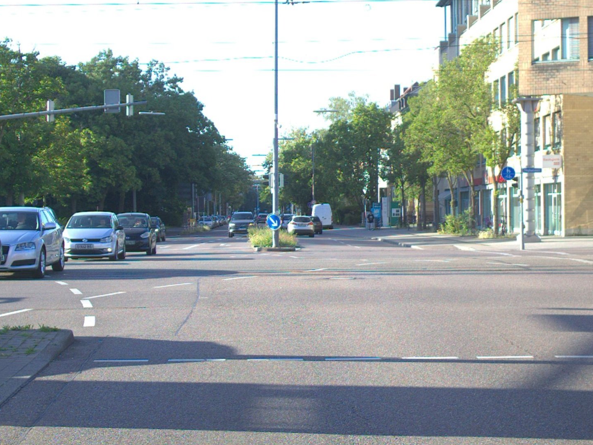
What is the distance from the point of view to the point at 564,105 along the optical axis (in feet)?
257

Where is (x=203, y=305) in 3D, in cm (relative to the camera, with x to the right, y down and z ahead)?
(-128, 114, 1936)

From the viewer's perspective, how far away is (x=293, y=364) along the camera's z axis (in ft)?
41.4

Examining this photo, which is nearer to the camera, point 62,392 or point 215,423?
point 215,423

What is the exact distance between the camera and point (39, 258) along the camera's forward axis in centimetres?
2792

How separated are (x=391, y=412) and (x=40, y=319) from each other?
8.62 m

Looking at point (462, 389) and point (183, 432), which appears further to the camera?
point (462, 389)

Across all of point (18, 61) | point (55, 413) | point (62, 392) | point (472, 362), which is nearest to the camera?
point (55, 413)

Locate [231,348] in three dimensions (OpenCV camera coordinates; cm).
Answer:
(-64, 123, 1390)

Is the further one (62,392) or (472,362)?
(472,362)

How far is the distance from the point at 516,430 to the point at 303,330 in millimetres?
6719

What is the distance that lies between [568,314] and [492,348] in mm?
3898

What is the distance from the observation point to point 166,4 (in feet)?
95.1

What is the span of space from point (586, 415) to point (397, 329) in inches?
235

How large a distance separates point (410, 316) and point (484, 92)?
2412 inches

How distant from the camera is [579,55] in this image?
2588 inches

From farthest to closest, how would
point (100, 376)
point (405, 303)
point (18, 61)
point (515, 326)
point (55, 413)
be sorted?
1. point (18, 61)
2. point (405, 303)
3. point (515, 326)
4. point (100, 376)
5. point (55, 413)

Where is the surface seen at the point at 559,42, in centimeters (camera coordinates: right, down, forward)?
(1491, -1008, 7969)

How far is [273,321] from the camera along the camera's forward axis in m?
16.7

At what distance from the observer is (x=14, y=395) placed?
10.6m

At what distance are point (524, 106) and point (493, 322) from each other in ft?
203

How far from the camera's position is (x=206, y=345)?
46.8 feet

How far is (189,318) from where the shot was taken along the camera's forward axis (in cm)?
1743
